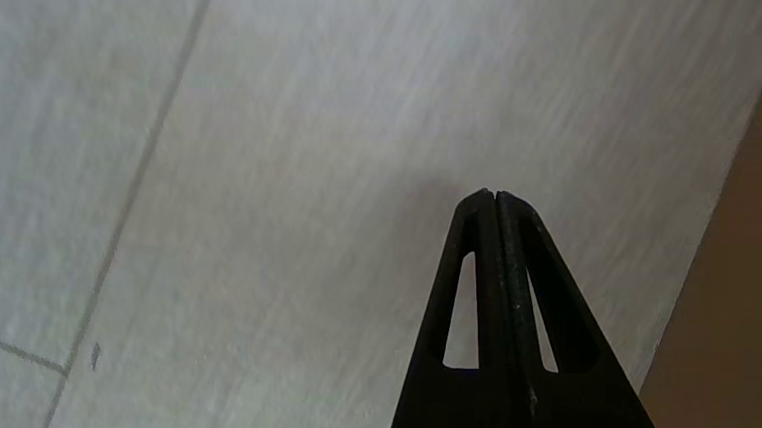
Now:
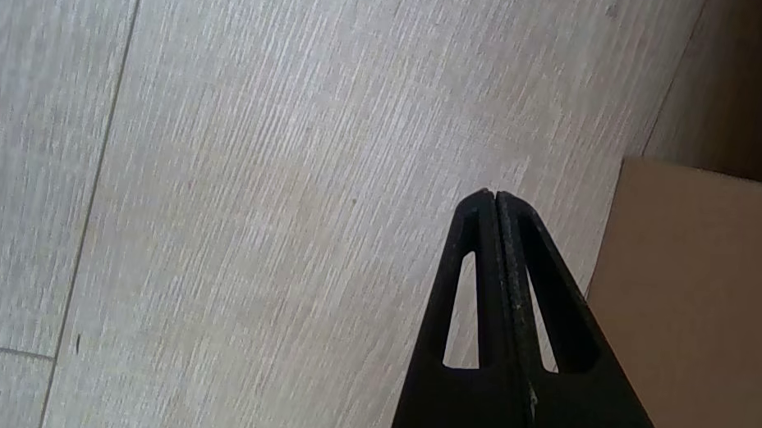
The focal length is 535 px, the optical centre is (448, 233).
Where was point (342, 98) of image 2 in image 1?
[475, 83]
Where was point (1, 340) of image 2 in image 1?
[9, 336]
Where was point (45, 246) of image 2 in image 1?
[76, 227]
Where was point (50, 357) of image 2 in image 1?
[61, 367]
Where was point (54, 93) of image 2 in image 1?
[115, 35]
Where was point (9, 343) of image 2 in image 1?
[17, 342]
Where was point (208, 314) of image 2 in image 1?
[258, 345]
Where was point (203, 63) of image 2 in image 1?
[301, 16]
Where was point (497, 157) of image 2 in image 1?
[673, 191]
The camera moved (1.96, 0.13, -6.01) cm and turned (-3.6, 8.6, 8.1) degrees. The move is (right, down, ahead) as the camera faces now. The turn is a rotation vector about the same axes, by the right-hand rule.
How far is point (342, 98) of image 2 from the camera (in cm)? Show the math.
In image 1: (475, 83)
Lens distortion: small
With the camera's turn undone = (475, 83) rotated by (3.6, -8.6, -8.1) degrees = (370, 48)
Disparity in y = 48 - 98 = -50 px
Pixels from centre = 48 - 233 = -185 px
Depth = (focal length · move down - pixels from centre · move ahead) / disparity = (535 · 0.13 - (-185) · (-6.01)) / (-50) = (69.55 - 1111.85) / (-50) = -1042.3 / (-50) = 20.8 cm
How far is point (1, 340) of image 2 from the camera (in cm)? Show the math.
In image 1: (9, 336)
Lens distortion: small
With the camera's turn undone = (9, 336) rotated by (3.6, -8.6, -8.1) degrees = (-116, 389)
Disparity in x = -116 - 1 = -117 px
Pixels from centre = -116 - 448 = -564 px
Depth = (focal length · move right - pixels from centre · move ahead) / disparity = (535 · 1.96 - (-564) · (-6.01)) / (-117) = (1048.6 - 3389.64) / (-117) = -2341.04 / (-117) = 20.0 cm
